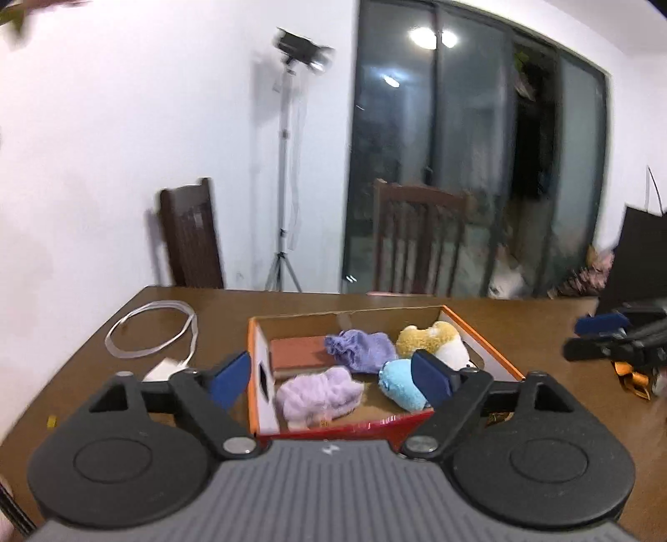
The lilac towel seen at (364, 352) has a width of 6 centimeters.
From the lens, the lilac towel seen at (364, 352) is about 43 centimeters away.
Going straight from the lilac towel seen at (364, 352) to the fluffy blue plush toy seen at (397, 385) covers 7 centimeters.
